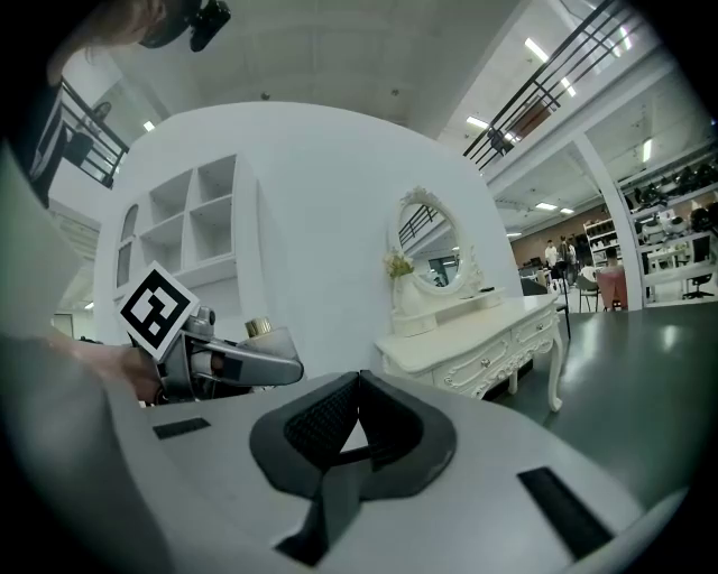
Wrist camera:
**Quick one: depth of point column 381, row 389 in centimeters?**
I'd estimate 8.1 cm.

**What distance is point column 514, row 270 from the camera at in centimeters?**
The camera is 110.8 cm from point column 514, row 270.

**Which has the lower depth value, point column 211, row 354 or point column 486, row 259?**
Point column 211, row 354 is closest.

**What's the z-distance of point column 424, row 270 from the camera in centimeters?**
Roughly 102.9 cm.

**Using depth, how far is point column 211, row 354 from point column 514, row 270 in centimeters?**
173.2 cm

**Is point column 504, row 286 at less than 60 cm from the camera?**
No.

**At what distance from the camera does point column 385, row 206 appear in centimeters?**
Approximately 98.6 cm.

